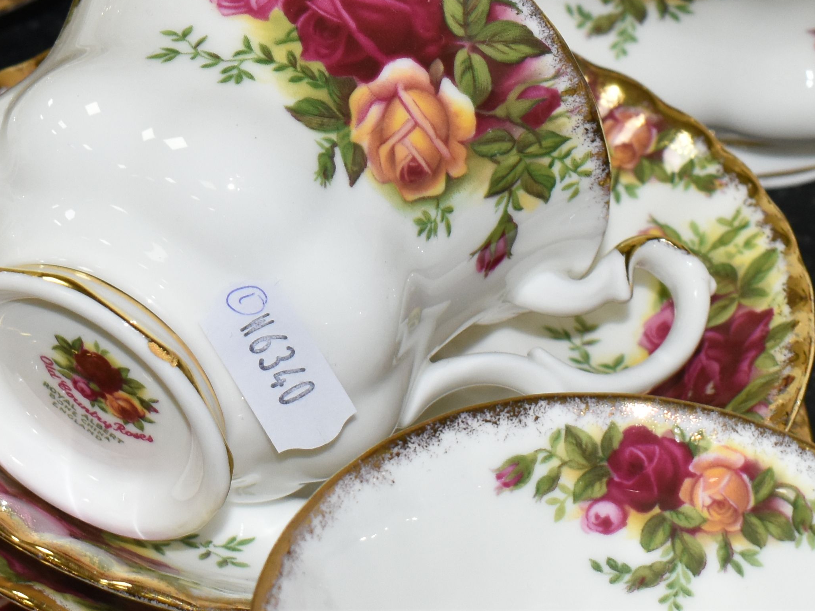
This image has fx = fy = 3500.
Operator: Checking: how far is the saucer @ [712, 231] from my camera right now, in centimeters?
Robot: 52.5
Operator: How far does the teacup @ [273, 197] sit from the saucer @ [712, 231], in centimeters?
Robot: 8.7
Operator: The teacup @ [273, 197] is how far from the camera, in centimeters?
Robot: 46.9
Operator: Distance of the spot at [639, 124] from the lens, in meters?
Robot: 0.537
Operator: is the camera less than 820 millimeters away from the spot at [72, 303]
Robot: Yes
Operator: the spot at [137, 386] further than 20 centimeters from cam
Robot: Yes
